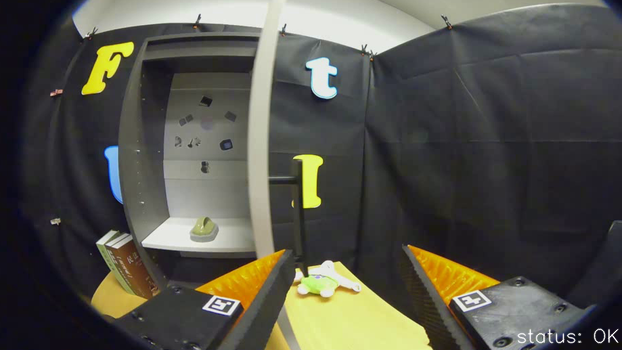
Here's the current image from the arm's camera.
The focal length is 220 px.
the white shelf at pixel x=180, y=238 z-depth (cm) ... 55
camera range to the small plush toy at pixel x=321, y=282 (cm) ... 73
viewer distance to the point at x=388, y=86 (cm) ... 107
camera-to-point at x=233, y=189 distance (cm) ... 80
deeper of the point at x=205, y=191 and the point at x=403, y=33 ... point at x=403, y=33
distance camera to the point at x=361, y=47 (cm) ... 117
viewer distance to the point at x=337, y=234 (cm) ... 122
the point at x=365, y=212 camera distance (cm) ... 124
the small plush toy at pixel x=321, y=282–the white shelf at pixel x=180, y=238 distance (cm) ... 51
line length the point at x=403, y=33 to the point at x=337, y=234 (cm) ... 178
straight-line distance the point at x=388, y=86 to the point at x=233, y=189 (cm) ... 98
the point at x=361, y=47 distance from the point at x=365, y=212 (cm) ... 119
